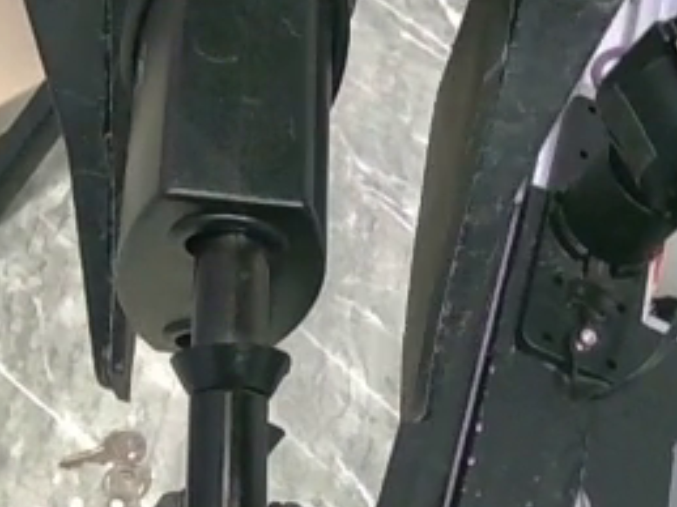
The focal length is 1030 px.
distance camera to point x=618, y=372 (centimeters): 57.4
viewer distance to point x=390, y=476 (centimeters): 50.8
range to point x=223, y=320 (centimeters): 10.9
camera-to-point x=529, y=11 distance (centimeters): 14.9
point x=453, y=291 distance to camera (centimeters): 16.7
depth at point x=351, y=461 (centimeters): 50.3
